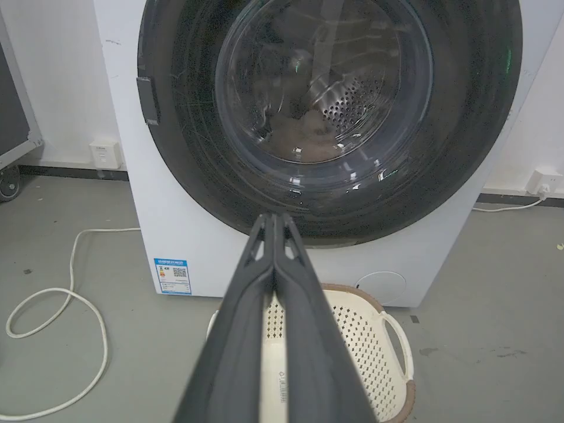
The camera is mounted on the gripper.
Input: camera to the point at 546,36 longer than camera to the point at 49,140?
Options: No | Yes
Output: No
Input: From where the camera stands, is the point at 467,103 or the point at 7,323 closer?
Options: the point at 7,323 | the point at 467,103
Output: the point at 467,103
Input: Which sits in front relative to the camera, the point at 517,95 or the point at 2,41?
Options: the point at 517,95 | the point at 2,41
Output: the point at 517,95
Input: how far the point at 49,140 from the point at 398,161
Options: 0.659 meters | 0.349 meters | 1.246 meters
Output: 1.246 meters
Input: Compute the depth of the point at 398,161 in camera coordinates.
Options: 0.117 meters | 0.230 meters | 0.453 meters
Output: 0.453 meters
